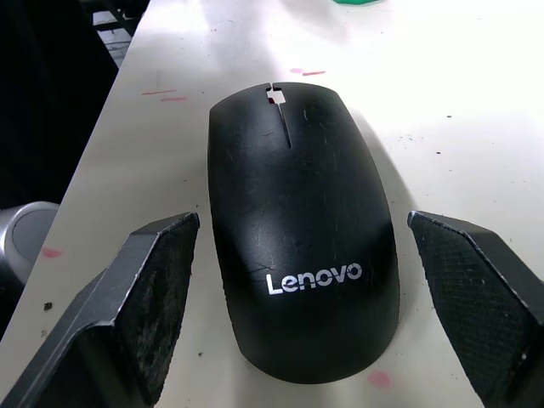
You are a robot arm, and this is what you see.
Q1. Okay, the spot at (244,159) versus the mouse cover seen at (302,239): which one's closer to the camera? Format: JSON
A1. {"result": "mouse cover seen at (302,239)"}

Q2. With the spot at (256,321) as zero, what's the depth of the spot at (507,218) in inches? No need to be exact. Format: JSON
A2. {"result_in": 1}

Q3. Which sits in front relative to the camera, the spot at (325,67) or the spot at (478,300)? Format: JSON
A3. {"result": "spot at (478,300)"}

